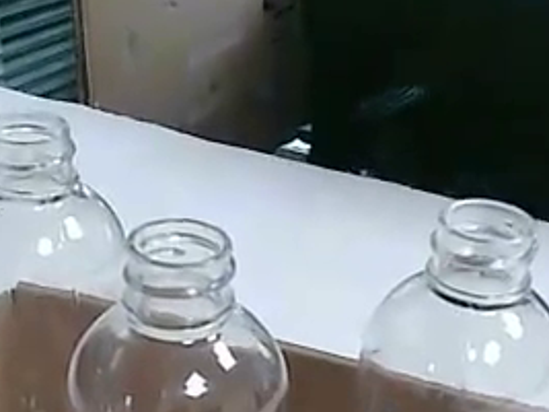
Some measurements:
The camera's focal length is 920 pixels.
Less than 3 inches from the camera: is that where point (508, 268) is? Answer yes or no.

No

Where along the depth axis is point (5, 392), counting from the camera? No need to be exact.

About 10 inches

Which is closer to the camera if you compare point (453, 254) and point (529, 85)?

Point (453, 254)

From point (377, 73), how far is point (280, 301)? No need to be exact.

About 12 inches

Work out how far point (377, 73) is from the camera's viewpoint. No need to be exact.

About 25 inches

